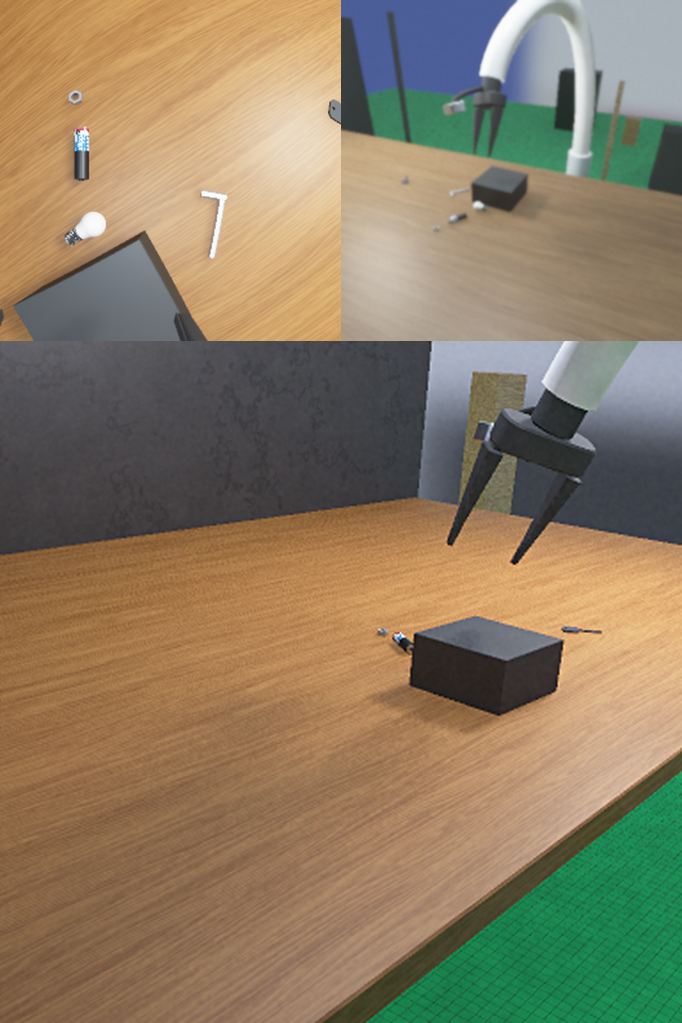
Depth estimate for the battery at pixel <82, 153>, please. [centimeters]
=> 24.5 cm.
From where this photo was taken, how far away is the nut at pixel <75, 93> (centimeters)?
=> 26.1 cm.
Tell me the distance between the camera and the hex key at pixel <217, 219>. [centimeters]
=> 24.9 cm.
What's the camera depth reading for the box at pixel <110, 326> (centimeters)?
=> 18.0 cm.
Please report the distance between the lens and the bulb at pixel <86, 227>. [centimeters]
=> 22.8 cm.
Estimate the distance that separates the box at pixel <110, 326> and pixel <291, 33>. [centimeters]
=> 35.3 cm.
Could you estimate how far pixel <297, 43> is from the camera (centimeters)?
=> 28.1 cm.
